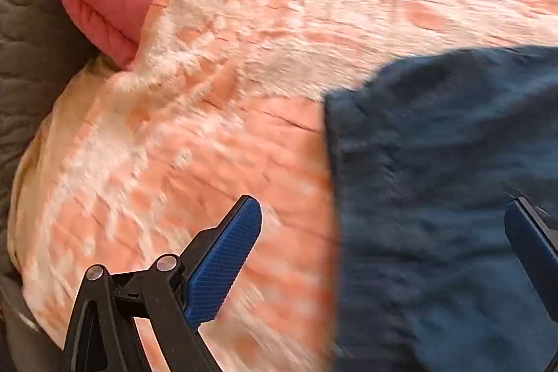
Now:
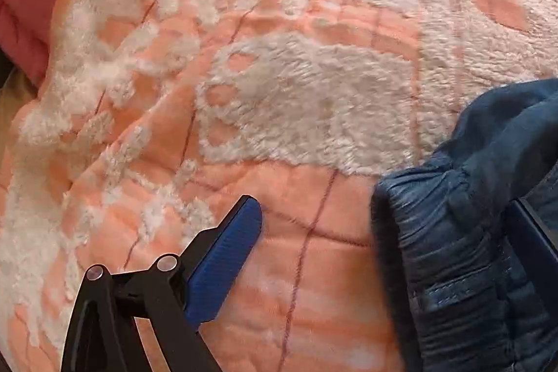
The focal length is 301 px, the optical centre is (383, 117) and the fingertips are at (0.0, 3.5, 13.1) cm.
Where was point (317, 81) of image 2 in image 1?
[303, 58]
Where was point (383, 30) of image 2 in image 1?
[343, 34]
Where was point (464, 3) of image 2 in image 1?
[399, 18]
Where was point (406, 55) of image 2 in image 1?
[353, 47]
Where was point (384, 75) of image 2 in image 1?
[340, 56]
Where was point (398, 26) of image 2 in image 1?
[352, 32]
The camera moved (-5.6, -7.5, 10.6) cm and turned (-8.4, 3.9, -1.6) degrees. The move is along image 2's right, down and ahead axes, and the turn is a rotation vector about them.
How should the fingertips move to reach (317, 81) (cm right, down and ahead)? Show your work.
In image 1: (303, 58)
Lens distortion: small
Corrected for the turn = (303, 58) rotated by (8.4, -3.9, 1.6) degrees = (279, 6)
Shift in y = 6 - 81 = -75 px
Pixels from centre = 6 - 117 = -111 px
Depth = (focal length · move down - pixels from centre · move ahead) / shift = (301 · (-7.5) - (-111) · 10.6) / (-75) = (-2257.5 - (-1176.6)) / (-75) = -1080.9 / (-75) = 14.4 cm
Right of the camera = (x - centre x) · depth / focal length = (317 - 383) · 14.4 / 301 = -3.2 cm
Down from the camera = (y - centre y) · depth / focal length = (81 - 117) · 14.4 / 301 = -1.7 cm
Offset = (right, down, depth) - fingertips = (-3.2, -1.7, 14.4) - (0.0, 3.5, 13.1) = (-3.2, -5.2, 1.3) cm
Would the fingertips close on that exact spot? no
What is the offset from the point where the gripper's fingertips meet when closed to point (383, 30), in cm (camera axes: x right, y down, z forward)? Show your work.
In image 1: (343, 34)
Lens distortion: small
Corrected for the turn = (343, 34) rotated by (8.4, -3.9, 1.6) degrees = (322, -19)
Shift in x = 322 - 383 = -61 px
Pixels from centre = 322 - 383 = -61 px
Depth = (focal length · move right - pixels from centre · move ahead) / shift = (301 · (-5.6) - (-61) · 10.6) / (-61) = (-1685.6 - (-646.6)) / (-61) = -1039 / (-61) = 17.0 cm
Right of the camera ≈ 0.0 cm
Down from the camera ≈ -5.1 cm
Offset = (right, down, depth) - fingertips = (0.0, -5.1, 17.0) - (0.0, 3.5, 13.1) = (0.0, -8.6, 3.9) cm
Would the fingertips close on that exact spot? no
